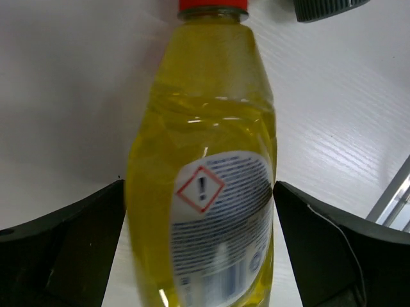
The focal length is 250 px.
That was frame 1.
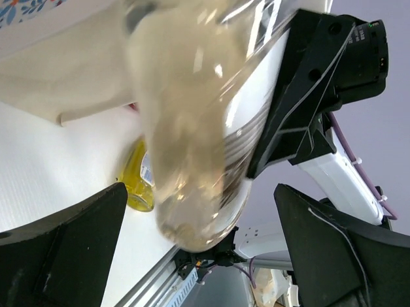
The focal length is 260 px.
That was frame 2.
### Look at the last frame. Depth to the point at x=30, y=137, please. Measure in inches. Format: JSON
{"estimate_in": 14.1}

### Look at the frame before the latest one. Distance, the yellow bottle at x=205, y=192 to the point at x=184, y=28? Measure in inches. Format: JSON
{"estimate_in": 2.8}

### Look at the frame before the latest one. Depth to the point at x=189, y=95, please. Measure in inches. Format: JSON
{"estimate_in": 4.0}

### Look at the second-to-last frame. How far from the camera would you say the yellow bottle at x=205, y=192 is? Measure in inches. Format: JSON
{"estimate_in": 4.1}

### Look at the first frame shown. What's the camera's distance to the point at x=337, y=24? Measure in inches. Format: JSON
{"estimate_in": 5.9}

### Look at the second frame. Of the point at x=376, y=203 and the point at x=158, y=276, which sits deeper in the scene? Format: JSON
{"estimate": "point at x=158, y=276"}

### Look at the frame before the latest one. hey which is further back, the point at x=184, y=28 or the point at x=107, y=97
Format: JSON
{"estimate": "point at x=107, y=97"}

